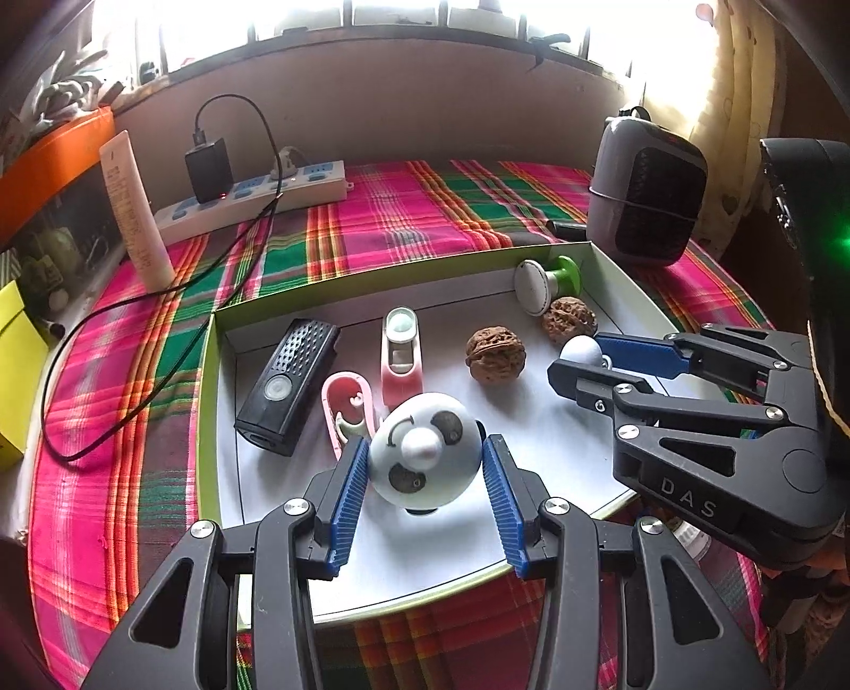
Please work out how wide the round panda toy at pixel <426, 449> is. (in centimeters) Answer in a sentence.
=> The round panda toy at pixel <426, 449> is approximately 3.9 centimeters in width.
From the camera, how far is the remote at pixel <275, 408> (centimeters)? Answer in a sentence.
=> The z-distance from the camera to the remote at pixel <275, 408> is 12.3 centimeters.
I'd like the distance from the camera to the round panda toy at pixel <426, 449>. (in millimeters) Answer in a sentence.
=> The round panda toy at pixel <426, 449> lies at roughly 108 millimeters from the camera.
